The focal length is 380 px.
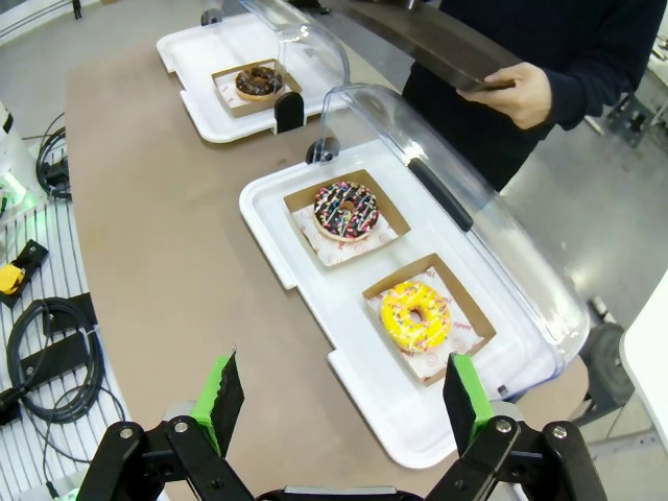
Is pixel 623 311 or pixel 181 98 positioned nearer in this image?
pixel 181 98

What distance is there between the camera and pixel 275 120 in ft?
2.026

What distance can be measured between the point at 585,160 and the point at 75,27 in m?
4.410

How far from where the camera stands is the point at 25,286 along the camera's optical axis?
579 millimetres

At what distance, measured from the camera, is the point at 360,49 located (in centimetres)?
246.3

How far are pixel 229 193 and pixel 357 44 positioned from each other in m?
2.461

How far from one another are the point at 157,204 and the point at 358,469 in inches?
18.59

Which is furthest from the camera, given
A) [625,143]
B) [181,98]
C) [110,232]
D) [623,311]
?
[625,143]

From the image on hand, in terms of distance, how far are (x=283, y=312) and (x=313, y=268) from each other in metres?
0.073

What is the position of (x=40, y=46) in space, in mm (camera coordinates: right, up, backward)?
(-2671, 1929, -2260)

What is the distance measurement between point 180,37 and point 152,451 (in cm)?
96.2

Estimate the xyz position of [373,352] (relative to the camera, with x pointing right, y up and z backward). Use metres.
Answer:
(0.049, -0.117, -0.459)

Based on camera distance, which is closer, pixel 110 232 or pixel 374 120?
pixel 374 120

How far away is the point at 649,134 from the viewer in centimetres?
251.8

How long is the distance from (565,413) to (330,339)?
1.205 ft

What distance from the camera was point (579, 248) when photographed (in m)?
1.785

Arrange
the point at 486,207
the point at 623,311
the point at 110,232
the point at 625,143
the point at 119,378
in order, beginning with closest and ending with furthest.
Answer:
the point at 486,207 < the point at 119,378 < the point at 110,232 < the point at 623,311 < the point at 625,143

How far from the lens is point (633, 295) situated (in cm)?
167.0

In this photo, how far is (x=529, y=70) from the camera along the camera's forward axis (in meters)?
0.373

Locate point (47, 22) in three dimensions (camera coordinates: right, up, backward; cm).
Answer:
(-299.2, 246.6, -251.8)

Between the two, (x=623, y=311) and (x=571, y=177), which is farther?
(x=571, y=177)

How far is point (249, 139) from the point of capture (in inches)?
24.65

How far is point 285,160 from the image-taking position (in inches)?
24.01
